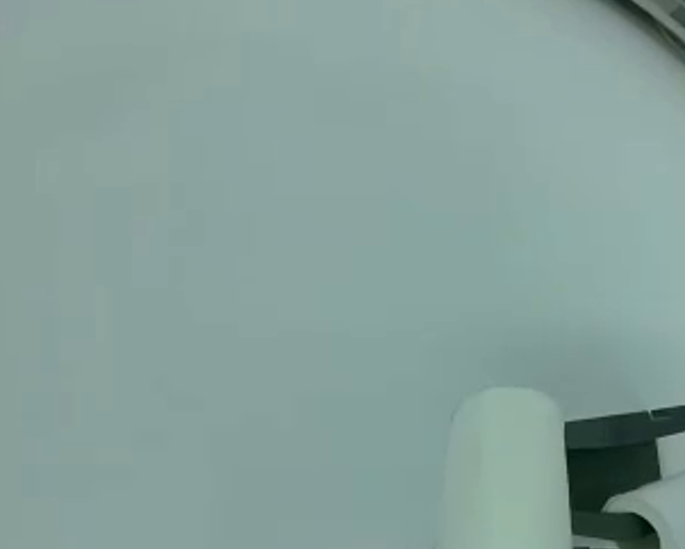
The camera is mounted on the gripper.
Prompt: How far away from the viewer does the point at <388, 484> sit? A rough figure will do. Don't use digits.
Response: Two hundred thirteen millimetres

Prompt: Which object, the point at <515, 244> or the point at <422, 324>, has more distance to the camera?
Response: The point at <515, 244>

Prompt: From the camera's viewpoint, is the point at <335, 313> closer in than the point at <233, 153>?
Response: Yes

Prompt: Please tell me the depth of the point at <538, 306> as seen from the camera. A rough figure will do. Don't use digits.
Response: Two hundred eighty-nine millimetres

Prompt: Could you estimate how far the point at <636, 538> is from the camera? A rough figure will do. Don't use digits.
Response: One hundred twenty millimetres

